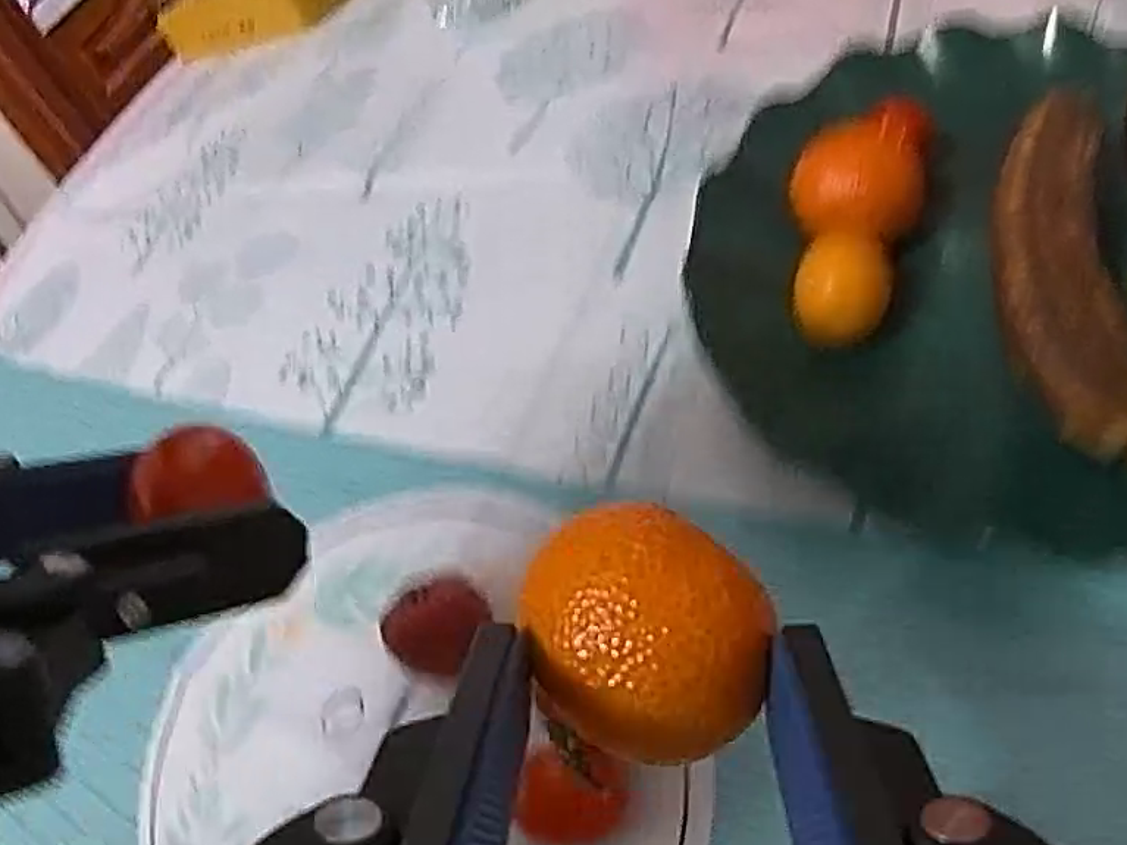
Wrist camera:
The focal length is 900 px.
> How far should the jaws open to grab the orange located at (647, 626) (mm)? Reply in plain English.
I'd say 38 mm.
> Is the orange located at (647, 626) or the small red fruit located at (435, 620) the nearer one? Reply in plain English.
The orange, it seems.
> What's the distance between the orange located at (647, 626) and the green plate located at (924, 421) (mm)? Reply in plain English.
About 164 mm, straight-line.
